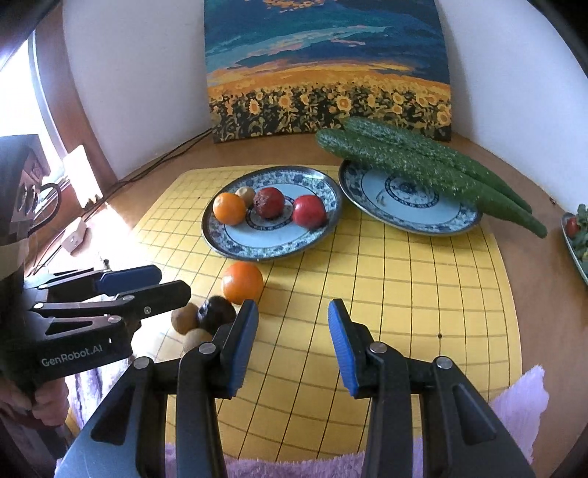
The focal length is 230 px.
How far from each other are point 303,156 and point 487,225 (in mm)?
269

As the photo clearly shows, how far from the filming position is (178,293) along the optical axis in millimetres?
129

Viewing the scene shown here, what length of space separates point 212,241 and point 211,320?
0.085 meters

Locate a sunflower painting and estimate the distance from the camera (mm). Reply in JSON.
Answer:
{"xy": [327, 73], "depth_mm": 315}

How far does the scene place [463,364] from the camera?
0.109 metres

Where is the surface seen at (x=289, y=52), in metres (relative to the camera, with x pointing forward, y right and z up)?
(0.302, -0.011, 0.358)

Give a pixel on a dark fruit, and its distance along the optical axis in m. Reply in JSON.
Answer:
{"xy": [217, 314], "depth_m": 0.138}

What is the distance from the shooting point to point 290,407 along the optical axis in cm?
11.5

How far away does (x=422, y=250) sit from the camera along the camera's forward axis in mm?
178

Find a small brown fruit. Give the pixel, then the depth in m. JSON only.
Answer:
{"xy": [245, 195], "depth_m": 0.229}

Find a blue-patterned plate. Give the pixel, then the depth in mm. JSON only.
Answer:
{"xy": [235, 243], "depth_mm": 208}

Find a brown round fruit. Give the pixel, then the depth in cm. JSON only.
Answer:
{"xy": [184, 317], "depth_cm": 14.3}

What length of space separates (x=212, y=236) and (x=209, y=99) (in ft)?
1.164

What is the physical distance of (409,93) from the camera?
0.983 ft

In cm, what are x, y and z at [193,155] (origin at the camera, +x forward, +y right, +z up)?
(40.6, -21.0, 18.8)

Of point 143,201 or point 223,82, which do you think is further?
point 223,82

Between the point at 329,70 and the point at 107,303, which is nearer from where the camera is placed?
the point at 107,303

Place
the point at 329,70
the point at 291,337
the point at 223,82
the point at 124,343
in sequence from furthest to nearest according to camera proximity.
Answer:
the point at 223,82, the point at 329,70, the point at 291,337, the point at 124,343

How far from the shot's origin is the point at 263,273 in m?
0.188

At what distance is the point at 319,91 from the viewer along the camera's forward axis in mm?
337

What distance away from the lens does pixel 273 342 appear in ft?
0.482

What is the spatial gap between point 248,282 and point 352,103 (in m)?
0.363
